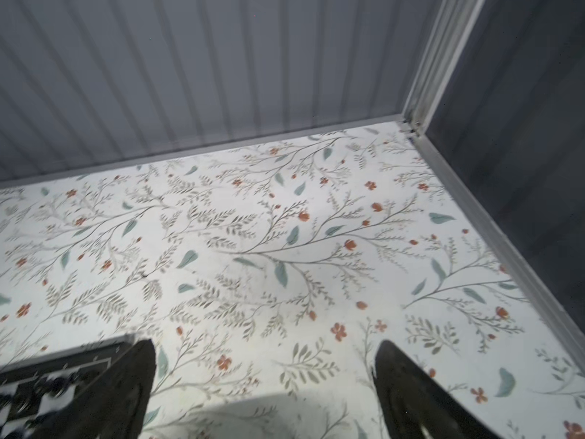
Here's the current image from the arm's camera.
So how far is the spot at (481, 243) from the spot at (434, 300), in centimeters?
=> 10.4cm
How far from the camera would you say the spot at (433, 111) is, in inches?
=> 19.3in
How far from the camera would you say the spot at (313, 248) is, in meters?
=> 0.335m
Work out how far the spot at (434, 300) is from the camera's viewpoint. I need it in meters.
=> 0.299m
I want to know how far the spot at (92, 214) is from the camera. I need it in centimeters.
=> 36.7cm
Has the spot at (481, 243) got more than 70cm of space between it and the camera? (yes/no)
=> no
